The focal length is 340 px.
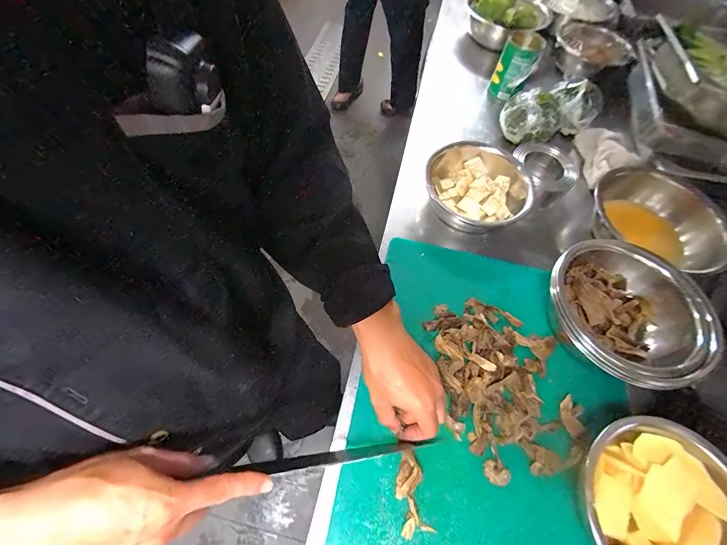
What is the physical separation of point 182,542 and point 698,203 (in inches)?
58.50

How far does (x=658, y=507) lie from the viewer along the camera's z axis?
0.35 meters

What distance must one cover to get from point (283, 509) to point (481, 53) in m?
1.44

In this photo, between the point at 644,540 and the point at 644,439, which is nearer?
the point at 644,540

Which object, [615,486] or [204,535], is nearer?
[615,486]

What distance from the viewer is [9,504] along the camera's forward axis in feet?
0.70

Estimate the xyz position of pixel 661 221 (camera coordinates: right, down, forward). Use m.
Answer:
(0.524, -0.090, 0.594)

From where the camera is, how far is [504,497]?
0.38m

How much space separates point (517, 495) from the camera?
14.83 inches

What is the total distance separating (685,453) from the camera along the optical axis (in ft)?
1.22

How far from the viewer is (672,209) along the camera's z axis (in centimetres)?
58.6

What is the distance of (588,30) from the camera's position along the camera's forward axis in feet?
2.83

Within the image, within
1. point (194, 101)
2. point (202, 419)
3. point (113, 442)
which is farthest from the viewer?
point (202, 419)

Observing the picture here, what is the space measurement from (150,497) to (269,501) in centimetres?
101.0

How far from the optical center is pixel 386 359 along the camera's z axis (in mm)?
344

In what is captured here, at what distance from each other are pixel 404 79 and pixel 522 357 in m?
1.76

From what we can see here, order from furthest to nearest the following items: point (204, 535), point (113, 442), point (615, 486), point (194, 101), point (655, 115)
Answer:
point (204, 535), point (655, 115), point (615, 486), point (113, 442), point (194, 101)

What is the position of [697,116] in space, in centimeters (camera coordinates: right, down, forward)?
(55.3, -25.8, 55.9)

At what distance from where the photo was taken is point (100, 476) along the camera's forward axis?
236mm

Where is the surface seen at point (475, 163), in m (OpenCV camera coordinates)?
(0.201, -0.194, 0.605)

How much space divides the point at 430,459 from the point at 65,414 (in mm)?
337

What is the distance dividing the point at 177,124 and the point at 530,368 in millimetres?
461

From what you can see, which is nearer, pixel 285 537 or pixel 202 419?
pixel 202 419
